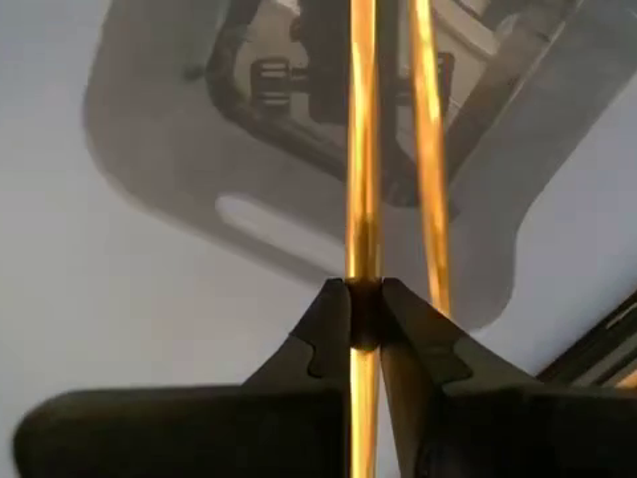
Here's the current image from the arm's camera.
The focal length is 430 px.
Q: Which is the more distant of point (552, 158) and point (228, 251)?
A: point (228, 251)
Q: How far from the camera would you say point (51, 239) is? [cm]
A: 23.0 cm
Q: Checking: how far is point (69, 234) from my camera right now? [cm]
A: 22.9 cm
